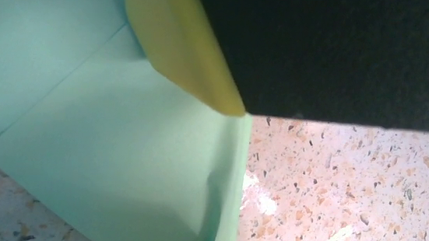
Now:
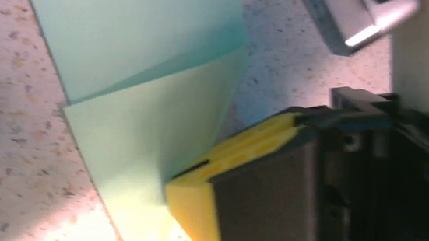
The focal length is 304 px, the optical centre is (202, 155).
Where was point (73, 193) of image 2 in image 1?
[33, 235]
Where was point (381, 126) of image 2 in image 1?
moved
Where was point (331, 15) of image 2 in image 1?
moved
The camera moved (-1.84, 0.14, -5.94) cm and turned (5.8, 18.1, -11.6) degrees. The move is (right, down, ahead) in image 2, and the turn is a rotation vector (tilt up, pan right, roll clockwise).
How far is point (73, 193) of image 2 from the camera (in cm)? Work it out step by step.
Same point in image 1: (33, 235)
Lens distortion: small
With the camera's turn undone = (33, 235) rotated by (-5.8, -18.1, 11.6) degrees = (-158, 239)
Parallax in x = -158 - 73 = -231 px
Pixels from centre = -158 - 202 = -360 px
Depth = (focal length · move right - pixels from centre · move ahead) / parallax = (304 · (-1.84) - (-360) · (-5.94)) / (-231) = (-559.36 - 2138.4) / (-231) = -2697.76 / (-231) = 11.7 cm
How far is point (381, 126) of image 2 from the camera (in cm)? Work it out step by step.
Same point in image 1: it moved, so can't triangulate
Estimated depth ≈ 8.9 cm
